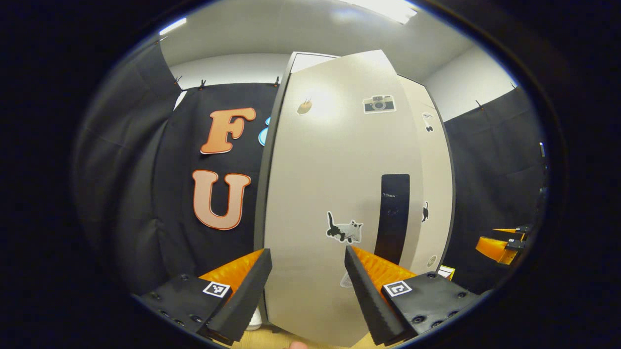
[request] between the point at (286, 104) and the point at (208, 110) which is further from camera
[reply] the point at (208, 110)
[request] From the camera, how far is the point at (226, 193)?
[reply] ~702 mm
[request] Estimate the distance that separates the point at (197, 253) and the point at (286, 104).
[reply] ~939 mm
